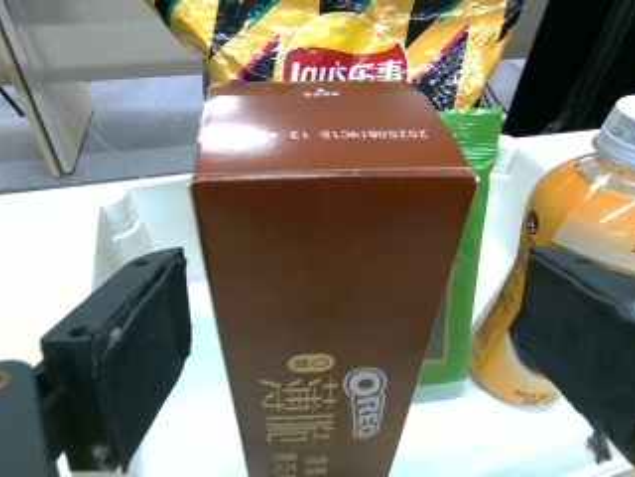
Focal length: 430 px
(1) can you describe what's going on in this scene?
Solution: a gripper with two dark fingers is positioned around a tall brown oreo box standing in a white tray. a green package, a bottle of orange drink and a yellow and black lay's bag are around it. there's a grey floor in the background.
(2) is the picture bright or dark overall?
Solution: bright, a bit washed out
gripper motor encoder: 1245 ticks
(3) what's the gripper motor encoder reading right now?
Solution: the gripper motor encoder reads 1245 ticks.
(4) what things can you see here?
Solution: oreo box, lay's bag, green package, orange drink bottle, white tray, gripper fingers
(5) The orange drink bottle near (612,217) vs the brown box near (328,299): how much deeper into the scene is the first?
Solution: 68 millimeters
